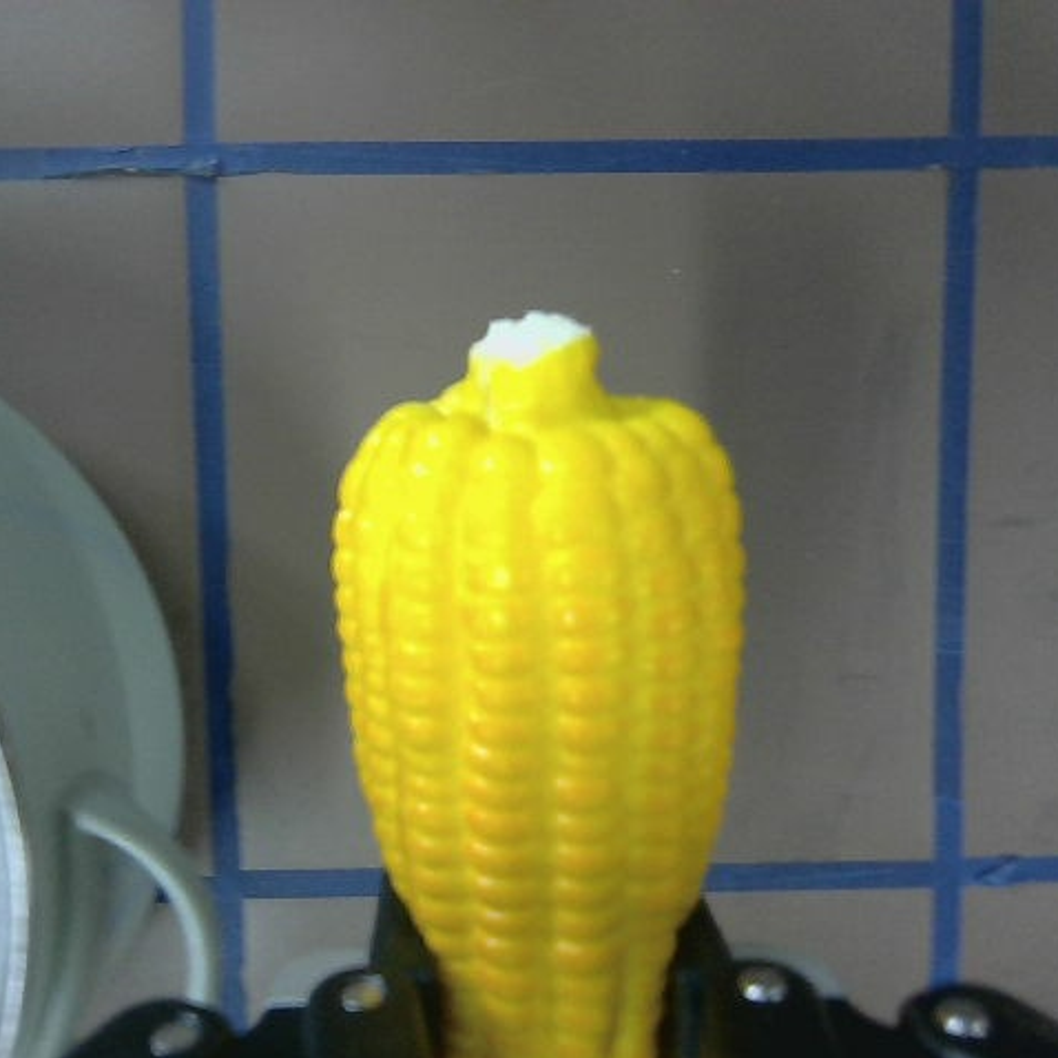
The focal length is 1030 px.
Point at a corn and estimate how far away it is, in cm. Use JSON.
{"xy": [536, 525], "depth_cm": 10.4}
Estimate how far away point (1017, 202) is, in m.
0.32
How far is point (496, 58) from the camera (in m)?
0.32
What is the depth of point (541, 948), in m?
0.12
